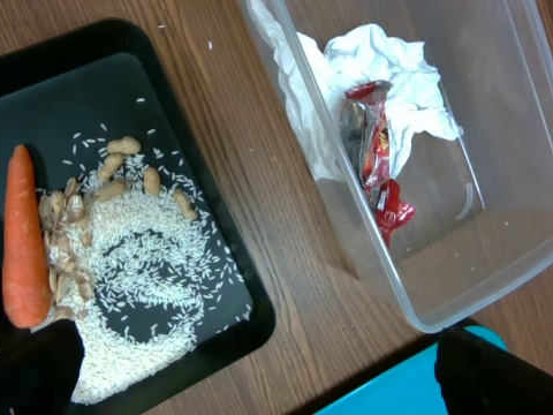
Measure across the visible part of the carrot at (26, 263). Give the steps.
True size ≈ 13.1 cm
Endpoints: (26, 150), (26, 326)
Size in the image = 326 - 150 = 176 px
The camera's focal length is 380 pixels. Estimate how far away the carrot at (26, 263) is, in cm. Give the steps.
Distance from the camera = focal length * true size / size in the image = 380 * 13.1 / 176 = 28.3 cm
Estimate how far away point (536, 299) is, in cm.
41.8
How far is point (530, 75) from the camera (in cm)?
29.7
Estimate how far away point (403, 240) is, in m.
0.372
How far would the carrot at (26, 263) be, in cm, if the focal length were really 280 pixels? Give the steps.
Distance from the camera = focal length * true size / size in the image = 280 * 13.1 / 176 = 20.8 cm
